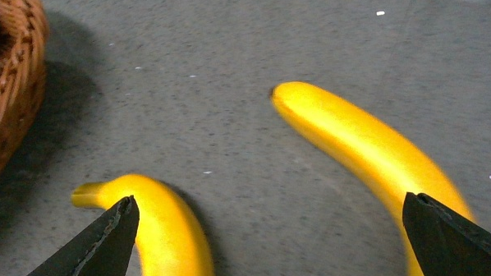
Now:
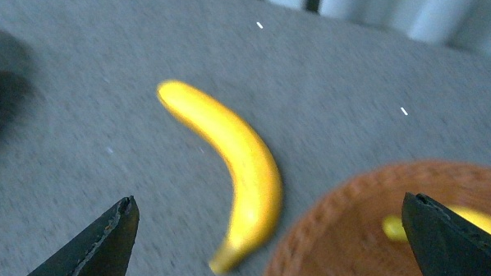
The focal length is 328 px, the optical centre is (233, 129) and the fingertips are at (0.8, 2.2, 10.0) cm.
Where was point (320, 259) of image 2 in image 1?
out of view
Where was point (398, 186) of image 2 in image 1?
out of view
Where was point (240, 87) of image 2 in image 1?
[370, 90]
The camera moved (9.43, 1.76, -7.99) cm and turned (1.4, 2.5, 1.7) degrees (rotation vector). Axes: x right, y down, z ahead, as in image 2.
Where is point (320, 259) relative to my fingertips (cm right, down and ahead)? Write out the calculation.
Match in image 1: out of view, so can't triangulate
Depth by eye ~ 22.9 cm
Right of the camera = (x - centre x) * depth / focal length = (320 - 233) * 22.9 / 328 = 6.1 cm
Down from the camera = (y - centre y) * depth / focal length = (259 - 129) * 22.9 / 328 = 9.1 cm
From the fingertips = (right, down, depth) - fingertips = (6.1, 9.1, 22.9) - (0.8, 2.2, 10.0) = (5.3, 6.9, 12.9) cm
If I closed now, would that point be between the fingertips? no
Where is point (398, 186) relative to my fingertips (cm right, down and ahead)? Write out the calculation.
Match in image 1: out of view, so can't triangulate
Depth by eye ~ 22.0 cm
Right of the camera ~ 11.2 cm
Down from the camera ~ 3.9 cm
From the fingertips = (right, down, depth) - fingertips = (11.2, 3.9, 22.0) - (0.8, 2.2, 10.0) = (10.4, 1.7, 12.0) cm
If I closed now, would that point be between the fingertips? no
